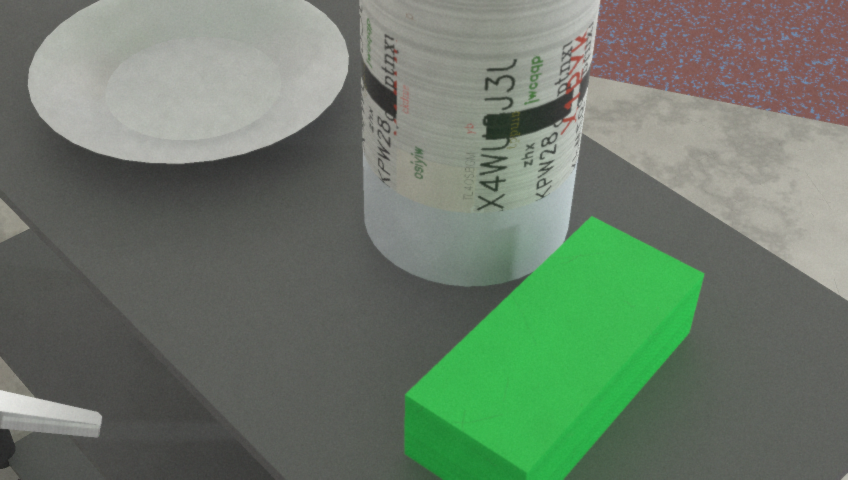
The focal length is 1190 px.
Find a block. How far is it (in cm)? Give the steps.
Position in the image: (552, 361)
Opposite edges: (498, 305), (610, 422)
Span in pixels = √((610 − 498)² + (422 − 305)²) = 162 px
Actual span ≈ 5.7 cm
Depth = focal length × actual span / span in pixels = 1190 × 5.7 / 162 = 41.9 cm
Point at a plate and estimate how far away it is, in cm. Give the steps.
Position in the image: (187, 76)
Opposite edges: (28, 81), (343, 81)
Span in pixels = 343 − 28 = 315 px
Actual span ≈ 14.4 cm
Depth = focal length × actual span / span in pixels = 1190 × 14.4 / 315 = 54.4 cm
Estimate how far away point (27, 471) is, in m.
0.836
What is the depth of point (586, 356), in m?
0.411
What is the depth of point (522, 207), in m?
0.456
